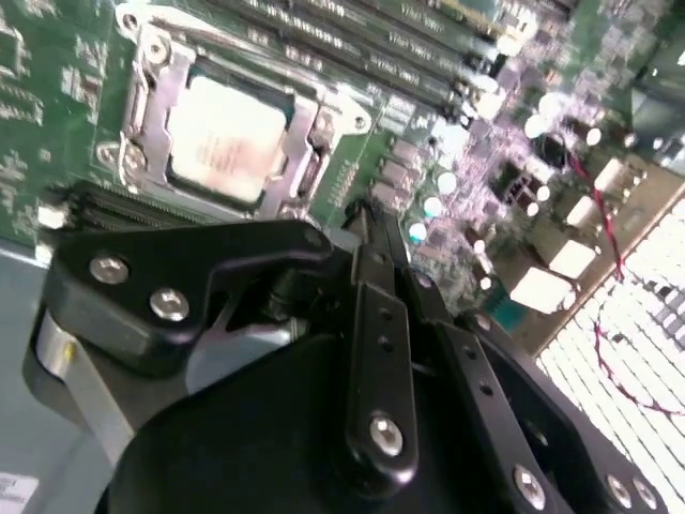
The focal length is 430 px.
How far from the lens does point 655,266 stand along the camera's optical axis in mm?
235

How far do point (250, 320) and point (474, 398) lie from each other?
2.23 inches

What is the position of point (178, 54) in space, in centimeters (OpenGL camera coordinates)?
(-6.1, 7.5, -15.9)

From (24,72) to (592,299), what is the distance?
0.827 ft

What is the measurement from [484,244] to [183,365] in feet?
0.54

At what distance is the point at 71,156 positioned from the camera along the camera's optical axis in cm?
18.5

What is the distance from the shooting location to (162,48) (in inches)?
6.22

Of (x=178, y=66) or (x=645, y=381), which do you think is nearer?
(x=178, y=66)

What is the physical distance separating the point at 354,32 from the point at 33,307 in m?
0.18

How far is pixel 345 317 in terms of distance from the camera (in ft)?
0.32

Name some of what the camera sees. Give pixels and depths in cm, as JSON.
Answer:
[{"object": "cpu", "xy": [229, 140], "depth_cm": 17.4}]

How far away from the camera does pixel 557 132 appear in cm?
18.2

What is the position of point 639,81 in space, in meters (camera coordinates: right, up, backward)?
(0.122, 0.070, -0.172)

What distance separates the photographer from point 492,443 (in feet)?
0.23

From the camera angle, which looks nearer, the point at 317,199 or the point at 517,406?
the point at 517,406

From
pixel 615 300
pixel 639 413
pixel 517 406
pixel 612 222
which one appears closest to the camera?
pixel 517 406

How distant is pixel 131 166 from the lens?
18.2 centimetres

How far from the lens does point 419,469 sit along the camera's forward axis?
6.9 cm
